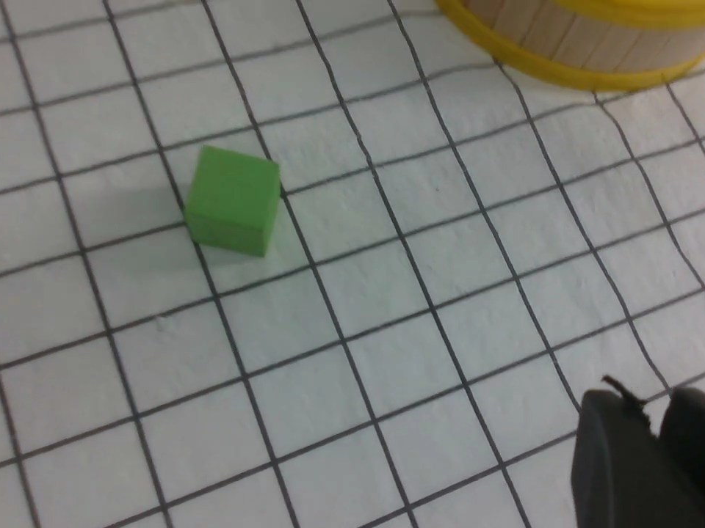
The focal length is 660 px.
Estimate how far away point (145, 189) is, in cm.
32.0
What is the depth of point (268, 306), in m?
0.306
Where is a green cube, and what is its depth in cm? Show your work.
Pixel: (235, 184)
Edges: (221, 246), (244, 155)
Size in pixels = √((244 − 221)² + (246 − 155)²) = 94 px
True size ≈ 4.4 cm
Depth = focal length × true size ÷ size in pixels = 660 × 4.4 ÷ 94 = 30.9 cm
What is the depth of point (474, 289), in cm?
32.5
